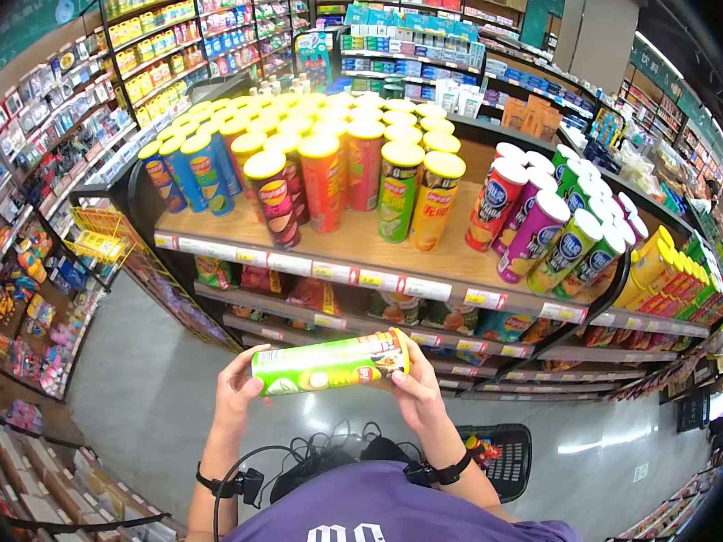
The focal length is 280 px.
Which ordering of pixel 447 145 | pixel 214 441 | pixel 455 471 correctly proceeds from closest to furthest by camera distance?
pixel 214 441
pixel 455 471
pixel 447 145

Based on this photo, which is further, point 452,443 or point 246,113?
point 246,113

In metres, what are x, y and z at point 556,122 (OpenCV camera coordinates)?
(0.676, -0.503, 0.673)

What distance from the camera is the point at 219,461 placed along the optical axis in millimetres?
306

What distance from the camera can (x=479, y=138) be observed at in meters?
0.84

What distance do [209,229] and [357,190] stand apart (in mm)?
373

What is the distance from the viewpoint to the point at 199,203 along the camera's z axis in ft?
1.98

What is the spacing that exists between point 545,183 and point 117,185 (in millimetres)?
982

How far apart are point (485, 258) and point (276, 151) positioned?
48.2 centimetres

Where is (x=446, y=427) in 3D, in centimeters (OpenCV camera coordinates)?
(12.9, 23.2, 35.2)

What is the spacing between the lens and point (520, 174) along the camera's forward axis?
431mm

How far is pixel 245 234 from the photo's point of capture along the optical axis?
0.59 metres

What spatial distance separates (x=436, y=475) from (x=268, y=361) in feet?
1.09

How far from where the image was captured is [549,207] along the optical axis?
38.1 cm

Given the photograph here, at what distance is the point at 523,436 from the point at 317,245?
133.9 centimetres

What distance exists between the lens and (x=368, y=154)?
0.49 metres

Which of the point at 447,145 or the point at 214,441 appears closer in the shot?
the point at 214,441

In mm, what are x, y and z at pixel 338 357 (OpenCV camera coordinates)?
(-29, 111, 344)

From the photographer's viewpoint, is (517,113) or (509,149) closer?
(509,149)

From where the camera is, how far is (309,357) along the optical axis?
343mm

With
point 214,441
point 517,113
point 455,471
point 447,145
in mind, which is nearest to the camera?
point 214,441

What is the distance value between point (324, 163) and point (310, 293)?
0.39 m

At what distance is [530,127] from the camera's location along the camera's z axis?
79.8cm
